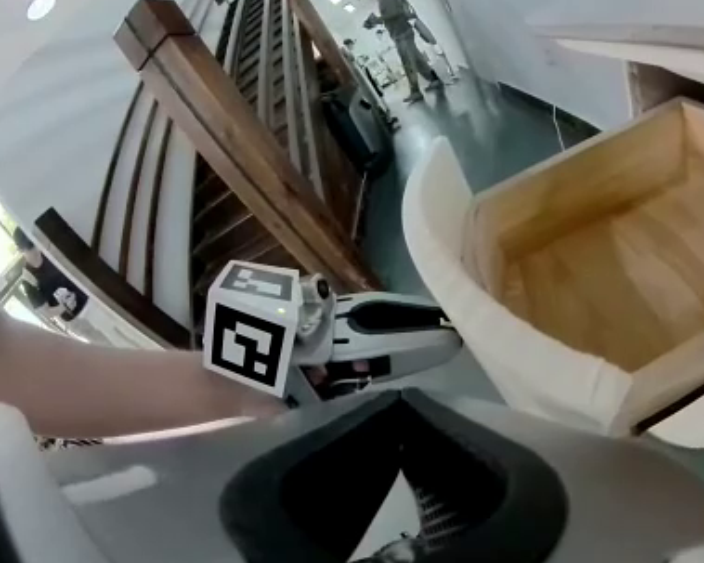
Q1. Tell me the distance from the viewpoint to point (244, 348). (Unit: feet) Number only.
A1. 0.7

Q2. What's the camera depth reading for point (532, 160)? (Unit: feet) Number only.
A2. 3.9

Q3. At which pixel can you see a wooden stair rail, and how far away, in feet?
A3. (234, 147), 2.5 feet

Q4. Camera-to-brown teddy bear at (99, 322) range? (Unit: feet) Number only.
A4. Not in the image

